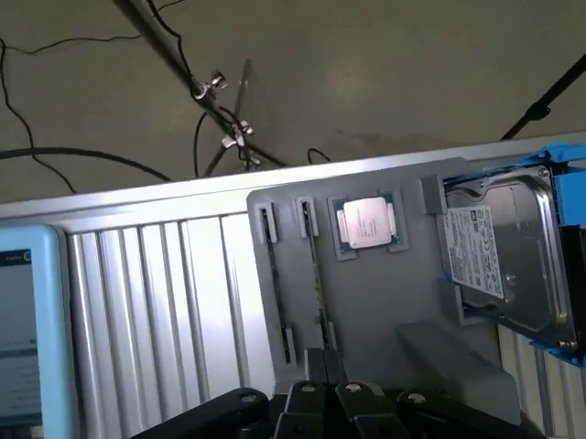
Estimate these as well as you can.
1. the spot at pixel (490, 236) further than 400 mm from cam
No.
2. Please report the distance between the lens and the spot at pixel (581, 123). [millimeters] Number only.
1177
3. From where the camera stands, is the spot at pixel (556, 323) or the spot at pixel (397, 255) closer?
spot at pixel (556, 323)
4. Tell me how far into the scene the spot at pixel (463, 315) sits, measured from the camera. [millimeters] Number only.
293
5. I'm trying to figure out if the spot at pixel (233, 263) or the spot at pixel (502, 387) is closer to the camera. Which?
spot at pixel (502, 387)
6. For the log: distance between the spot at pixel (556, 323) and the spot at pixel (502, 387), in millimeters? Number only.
45
